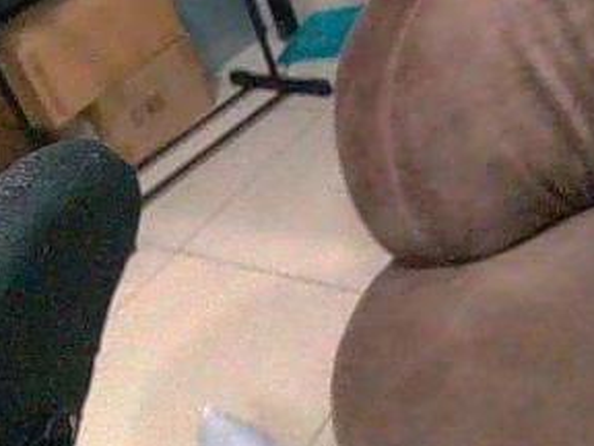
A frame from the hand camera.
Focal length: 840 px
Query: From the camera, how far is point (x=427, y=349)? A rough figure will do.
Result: About 29 in.
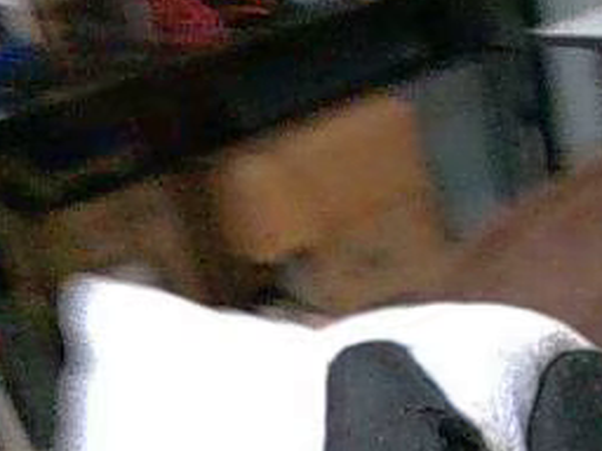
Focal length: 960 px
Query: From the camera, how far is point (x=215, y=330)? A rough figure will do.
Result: About 5 in.
